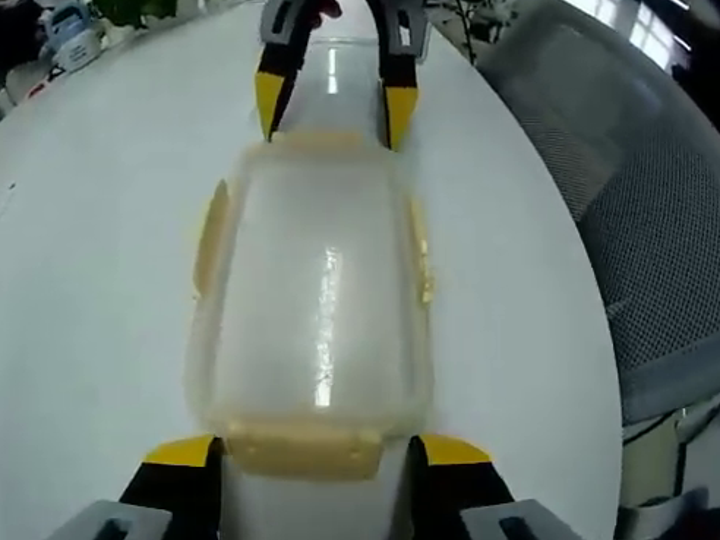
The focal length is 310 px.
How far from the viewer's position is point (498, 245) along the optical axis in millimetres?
178

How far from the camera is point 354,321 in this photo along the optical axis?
0.145 m

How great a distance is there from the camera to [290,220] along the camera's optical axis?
0.171 m

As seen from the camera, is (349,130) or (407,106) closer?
(407,106)

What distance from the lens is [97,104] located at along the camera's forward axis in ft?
0.872

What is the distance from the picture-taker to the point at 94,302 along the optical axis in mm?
135

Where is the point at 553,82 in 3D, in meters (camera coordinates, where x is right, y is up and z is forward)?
(0.229, 0.220, 0.257)

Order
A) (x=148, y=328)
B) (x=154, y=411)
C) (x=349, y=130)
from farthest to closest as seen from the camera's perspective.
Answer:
(x=349, y=130) → (x=148, y=328) → (x=154, y=411)

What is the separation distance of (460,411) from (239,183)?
181mm

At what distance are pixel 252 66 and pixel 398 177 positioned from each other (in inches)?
9.54

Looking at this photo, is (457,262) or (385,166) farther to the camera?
(385,166)

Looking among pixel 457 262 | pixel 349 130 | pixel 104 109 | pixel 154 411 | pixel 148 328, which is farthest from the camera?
pixel 104 109

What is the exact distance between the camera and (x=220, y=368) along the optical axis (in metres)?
0.127

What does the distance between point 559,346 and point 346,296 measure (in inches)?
4.99

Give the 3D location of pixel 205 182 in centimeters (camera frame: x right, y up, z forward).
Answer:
(-10.2, 6.1, 18.5)

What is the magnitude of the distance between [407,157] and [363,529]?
0.222 m

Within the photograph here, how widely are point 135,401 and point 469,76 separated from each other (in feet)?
1.428

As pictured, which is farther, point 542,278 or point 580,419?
point 542,278

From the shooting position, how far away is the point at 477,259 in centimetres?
17.1

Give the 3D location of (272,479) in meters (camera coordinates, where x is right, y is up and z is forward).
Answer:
(-0.035, -0.087, 0.104)

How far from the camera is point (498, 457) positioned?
0.117m

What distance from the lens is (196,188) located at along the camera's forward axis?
0.596 ft

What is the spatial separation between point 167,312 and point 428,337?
13.3 cm
